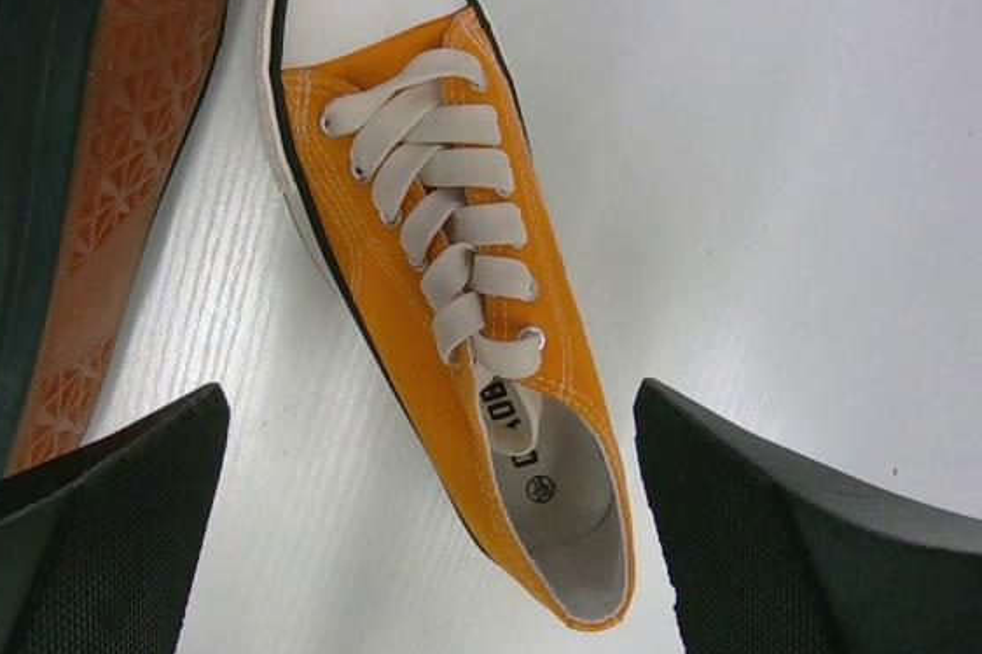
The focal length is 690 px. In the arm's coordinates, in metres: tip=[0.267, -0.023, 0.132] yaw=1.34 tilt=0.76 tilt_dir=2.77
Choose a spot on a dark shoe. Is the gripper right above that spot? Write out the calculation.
Dark shoe: at (44, 20)
Where the gripper would land: (395, 336)
Error right in the picture ≈ -0.085 m
Error up in the picture ≈ 0.085 m
Picture right, in the arm's axes = (cos(yaw), sin(yaw)) = (cos(1.34), sin(1.34)) = (0.229, 0.973)
Picture up, in the arm's axes = (-sin(yaw), cos(yaw)) = (-0.973, 0.229)
Move = error right × picture right + error up × picture up = -0.085 × (0.229, 0.973) + 0.085 × (-0.973, 0.229) = (-0.102, -0.063) m
Goal = tip + move = (0.267, -0.023) + (-0.102, -0.063) = (0.165, -0.086) m
Length of the move = √((-0.102)² + (-0.063)²) = 0.120 m
Lined up (within 0.02 m)? 0.120 ≥ 0.02, so no
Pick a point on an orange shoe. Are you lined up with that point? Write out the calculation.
Orange shoe: at (394, 125)
Where the gripper would land: (395, 336)
Error right in the picture ≈ 0.000 m
Error up in the picture ≈ 0.068 m
Picture right, in the arm's axes = (cos(yaw), sin(yaw)) = (cos(1.34), sin(1.34)) = (0.229, 0.973)
Picture up, in the arm's axes = (-sin(yaw), cos(yaw)) = (-0.973, 0.229)
Move = error right × picture right + error up × picture up = 0.000 × (0.229, 0.973) + 0.068 × (-0.973, 0.229) = (-0.066, 0.016) m
Goal = tip + move = (0.267, -0.023) + (-0.066, 0.016) = (0.201, -0.007) m
Length of the move = √((-0.066)² + 0.016²) = 0.068 m
Lined up (within 0.02 m)? 0.068 ≥ 0.02, so no
